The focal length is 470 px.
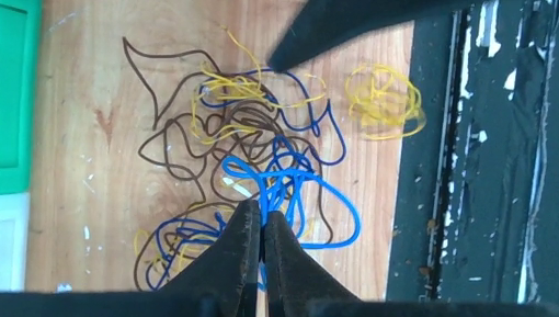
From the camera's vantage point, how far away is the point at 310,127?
32.5 centimetres

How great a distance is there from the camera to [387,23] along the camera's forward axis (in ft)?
0.440

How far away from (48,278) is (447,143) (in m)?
0.292

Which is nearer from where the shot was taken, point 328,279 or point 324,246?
point 328,279

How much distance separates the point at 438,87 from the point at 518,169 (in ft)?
0.279

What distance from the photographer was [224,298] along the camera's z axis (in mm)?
77

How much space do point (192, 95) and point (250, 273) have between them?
9.32 inches

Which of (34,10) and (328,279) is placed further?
(34,10)

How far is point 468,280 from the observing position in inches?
13.87

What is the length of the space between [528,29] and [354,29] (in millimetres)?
269

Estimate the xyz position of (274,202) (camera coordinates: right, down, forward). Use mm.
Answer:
(-4, 30, 324)

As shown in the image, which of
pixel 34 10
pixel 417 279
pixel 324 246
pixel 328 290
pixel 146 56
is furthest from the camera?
pixel 417 279

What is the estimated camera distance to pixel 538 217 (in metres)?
0.351

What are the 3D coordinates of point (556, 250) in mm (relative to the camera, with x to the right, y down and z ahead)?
(205, 68, 355)

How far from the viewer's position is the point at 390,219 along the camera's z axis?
13.37 inches

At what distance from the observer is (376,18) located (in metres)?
0.129

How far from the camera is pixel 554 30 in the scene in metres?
0.340

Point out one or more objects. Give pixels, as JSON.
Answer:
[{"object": "blue cable", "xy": [301, 177]}]
